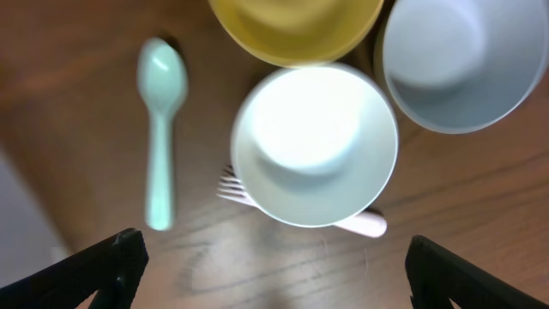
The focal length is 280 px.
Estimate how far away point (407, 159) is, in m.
0.252
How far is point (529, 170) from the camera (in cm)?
26.1
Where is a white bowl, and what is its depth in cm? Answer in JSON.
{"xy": [311, 188], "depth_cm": 24.7}
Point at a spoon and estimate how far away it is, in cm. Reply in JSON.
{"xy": [163, 84], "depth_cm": 22.0}
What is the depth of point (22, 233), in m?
0.248
